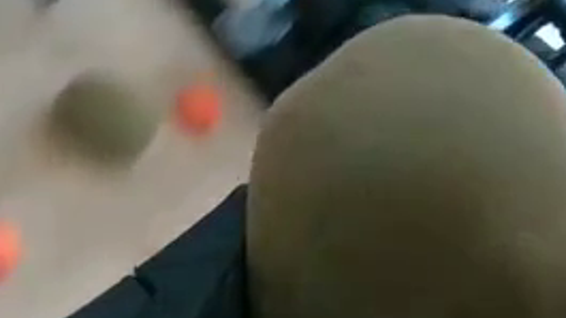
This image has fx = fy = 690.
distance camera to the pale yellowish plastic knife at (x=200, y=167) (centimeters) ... Not in the image
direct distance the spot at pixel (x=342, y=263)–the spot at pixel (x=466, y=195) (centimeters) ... 1.6
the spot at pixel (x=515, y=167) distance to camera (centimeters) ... 7.8
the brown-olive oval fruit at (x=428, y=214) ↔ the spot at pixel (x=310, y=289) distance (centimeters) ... 1.6
